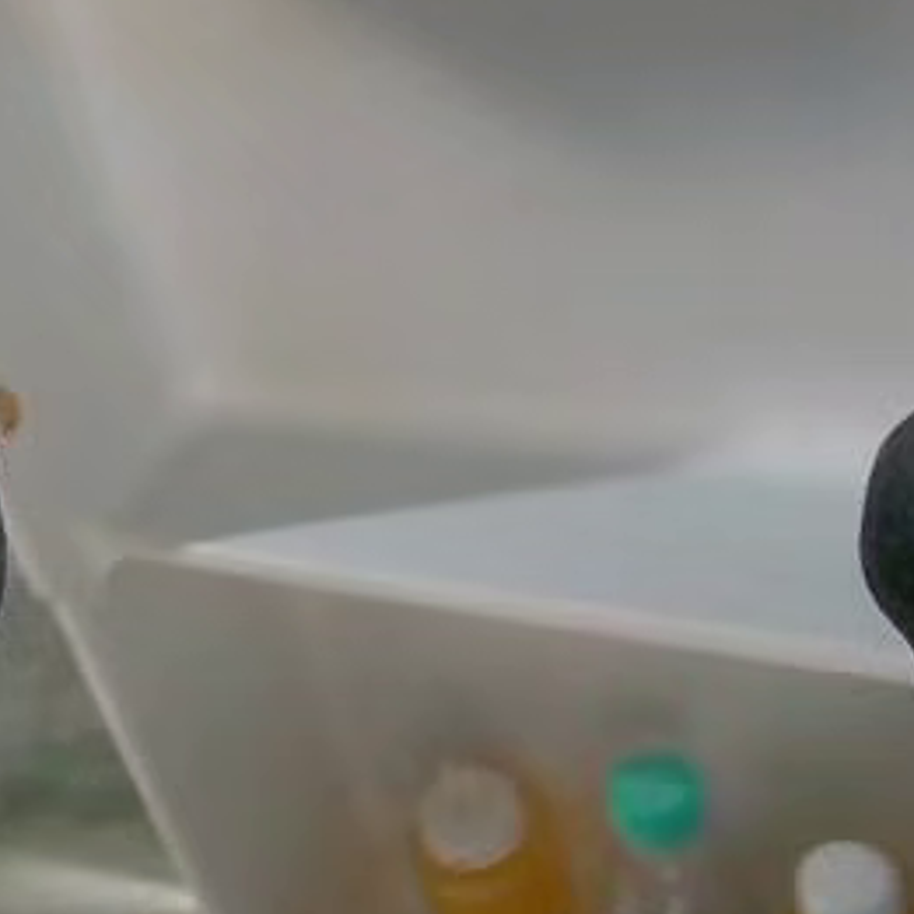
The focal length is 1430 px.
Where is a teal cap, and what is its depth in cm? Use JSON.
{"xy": [653, 793], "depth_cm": 45.5}
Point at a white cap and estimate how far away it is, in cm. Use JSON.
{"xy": [849, 880], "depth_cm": 43.0}
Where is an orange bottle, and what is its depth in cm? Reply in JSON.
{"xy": [492, 856], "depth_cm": 52.5}
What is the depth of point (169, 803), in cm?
51.1
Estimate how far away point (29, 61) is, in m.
0.396
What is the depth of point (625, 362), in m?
0.397
